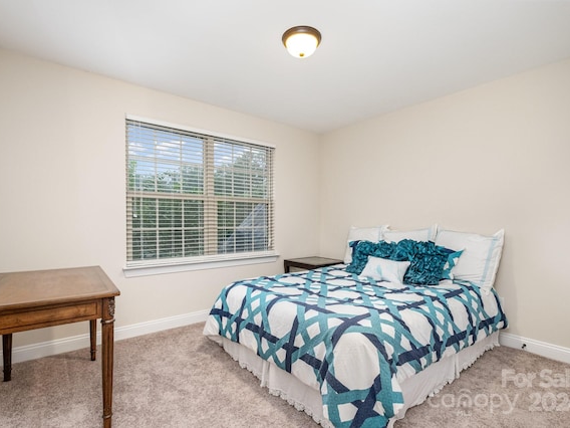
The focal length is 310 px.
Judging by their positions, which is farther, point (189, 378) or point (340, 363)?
point (189, 378)

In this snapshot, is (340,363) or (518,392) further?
(518,392)

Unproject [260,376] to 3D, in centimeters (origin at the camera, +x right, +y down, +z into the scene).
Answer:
(-17, 113, 214)

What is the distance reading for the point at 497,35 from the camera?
2.16 meters

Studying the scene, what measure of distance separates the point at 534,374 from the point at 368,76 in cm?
268

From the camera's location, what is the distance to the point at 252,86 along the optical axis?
9.92 ft

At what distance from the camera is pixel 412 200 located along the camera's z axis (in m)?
3.48

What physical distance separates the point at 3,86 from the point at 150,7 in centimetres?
145

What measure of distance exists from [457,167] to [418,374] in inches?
84.4

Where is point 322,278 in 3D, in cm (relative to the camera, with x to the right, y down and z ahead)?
(35, 60, 285)

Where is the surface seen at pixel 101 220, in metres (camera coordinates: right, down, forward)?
(-1.66, 0.06, 2.79)

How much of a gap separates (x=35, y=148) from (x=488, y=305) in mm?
3911

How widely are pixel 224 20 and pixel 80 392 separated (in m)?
2.60

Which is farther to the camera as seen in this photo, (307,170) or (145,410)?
(307,170)

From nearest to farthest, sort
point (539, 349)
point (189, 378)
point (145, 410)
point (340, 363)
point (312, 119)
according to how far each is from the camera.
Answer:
1. point (340, 363)
2. point (145, 410)
3. point (189, 378)
4. point (539, 349)
5. point (312, 119)

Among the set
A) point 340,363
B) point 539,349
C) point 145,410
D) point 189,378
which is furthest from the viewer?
point 539,349

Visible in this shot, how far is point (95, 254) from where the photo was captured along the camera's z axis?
276cm

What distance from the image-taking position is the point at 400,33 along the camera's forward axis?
7.02ft

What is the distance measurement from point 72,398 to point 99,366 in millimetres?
448

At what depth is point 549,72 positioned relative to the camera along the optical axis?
2561 mm

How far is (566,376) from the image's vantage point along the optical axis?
7.32 feet

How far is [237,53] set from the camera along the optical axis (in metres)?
2.43

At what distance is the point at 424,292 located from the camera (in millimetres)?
2327
